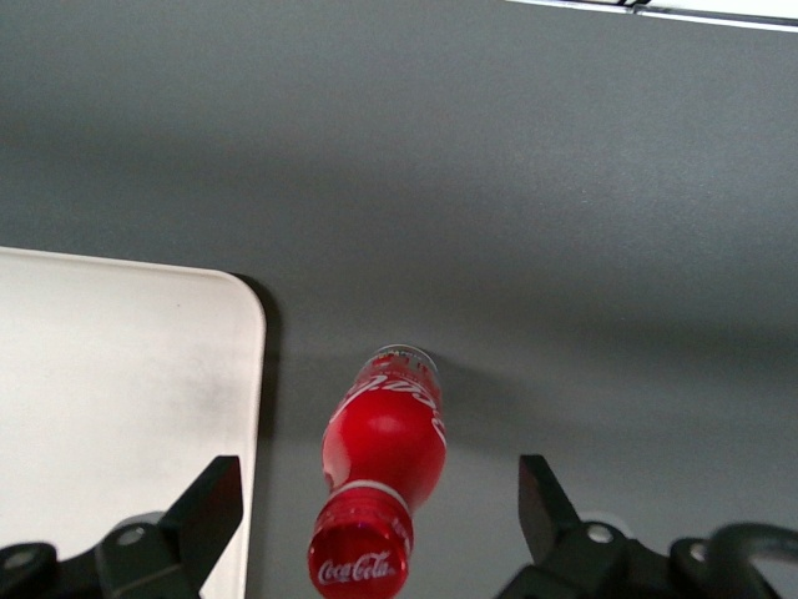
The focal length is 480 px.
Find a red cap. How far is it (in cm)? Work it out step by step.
Location: (362, 543)
Edge pixels: (311, 542), (412, 542)
Size in pixels = 412 − 311 = 101 px
Physical size ≈ 2.7 cm
Distance from the camera = focal length × physical size ÷ size in pixels = 480 × 2.7 ÷ 101 = 12.8 cm
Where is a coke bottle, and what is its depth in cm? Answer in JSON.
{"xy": [383, 443], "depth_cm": 16.8}
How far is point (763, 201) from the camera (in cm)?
29.0
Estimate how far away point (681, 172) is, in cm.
28.9
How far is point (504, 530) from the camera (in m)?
0.31
